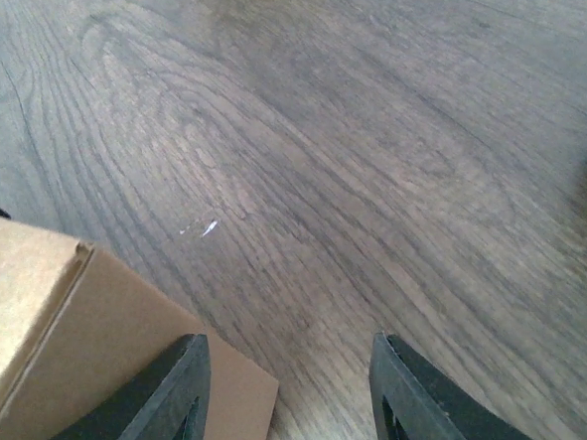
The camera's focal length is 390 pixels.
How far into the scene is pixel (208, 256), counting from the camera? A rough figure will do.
Around 21cm.
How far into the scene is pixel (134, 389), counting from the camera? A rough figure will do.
Around 7cm.
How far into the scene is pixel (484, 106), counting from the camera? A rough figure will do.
Around 21cm.
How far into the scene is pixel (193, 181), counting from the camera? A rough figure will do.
Around 24cm.
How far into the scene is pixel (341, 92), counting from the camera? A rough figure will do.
Around 24cm.
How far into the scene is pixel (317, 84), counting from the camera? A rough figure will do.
Around 25cm.
